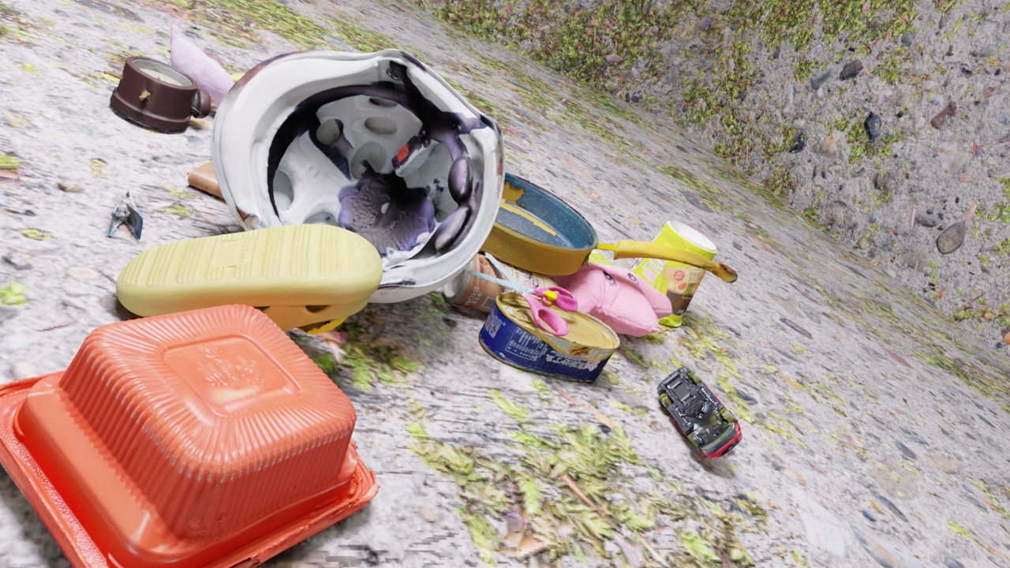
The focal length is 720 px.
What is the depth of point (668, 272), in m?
0.973
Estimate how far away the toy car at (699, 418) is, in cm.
75.5
